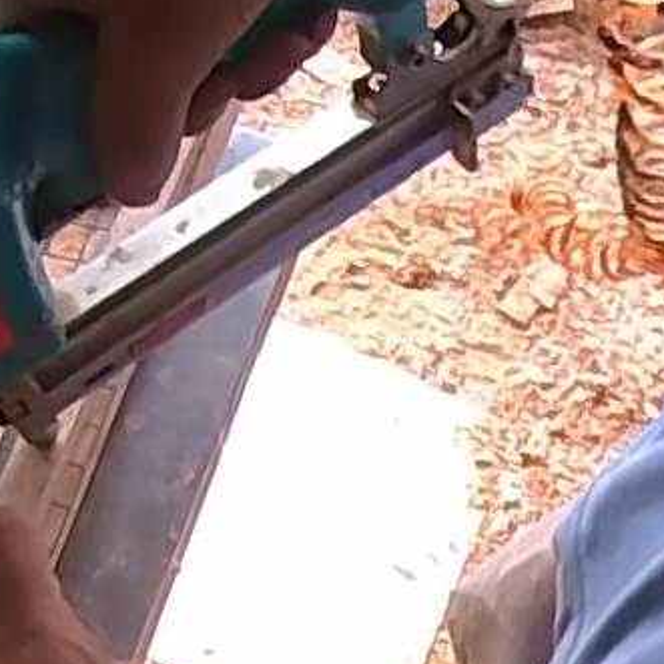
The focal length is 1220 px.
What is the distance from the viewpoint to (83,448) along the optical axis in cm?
40.9

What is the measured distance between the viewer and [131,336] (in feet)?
1.220

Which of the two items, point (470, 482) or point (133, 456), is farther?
point (470, 482)

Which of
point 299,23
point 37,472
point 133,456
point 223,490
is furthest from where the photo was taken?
point 223,490

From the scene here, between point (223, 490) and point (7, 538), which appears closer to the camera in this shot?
point (7, 538)

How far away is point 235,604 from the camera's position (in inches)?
49.76

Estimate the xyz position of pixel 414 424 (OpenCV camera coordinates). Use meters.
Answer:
(0.092, 0.103, 1.387)

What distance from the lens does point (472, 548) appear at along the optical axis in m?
1.305

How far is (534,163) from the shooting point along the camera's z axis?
1583mm

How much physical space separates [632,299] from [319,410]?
0.399 metres

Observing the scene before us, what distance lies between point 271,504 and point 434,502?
17.6cm

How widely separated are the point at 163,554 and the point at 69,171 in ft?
1.298

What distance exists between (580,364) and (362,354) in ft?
0.821

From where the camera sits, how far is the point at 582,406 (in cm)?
138.8

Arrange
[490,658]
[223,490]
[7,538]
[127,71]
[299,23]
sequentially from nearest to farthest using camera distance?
1. [127,71]
2. [299,23]
3. [7,538]
4. [490,658]
5. [223,490]

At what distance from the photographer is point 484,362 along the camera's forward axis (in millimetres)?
1448

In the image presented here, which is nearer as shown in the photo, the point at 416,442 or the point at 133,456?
the point at 133,456

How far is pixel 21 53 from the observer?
28.1 cm

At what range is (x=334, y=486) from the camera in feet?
4.394

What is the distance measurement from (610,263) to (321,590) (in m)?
0.459

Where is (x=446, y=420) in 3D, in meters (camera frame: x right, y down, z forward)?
(0.128, 0.099, 1.389)

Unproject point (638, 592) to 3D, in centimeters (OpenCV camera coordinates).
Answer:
(11.7, 9.9, 47.8)

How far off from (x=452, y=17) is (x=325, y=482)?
0.988 metres
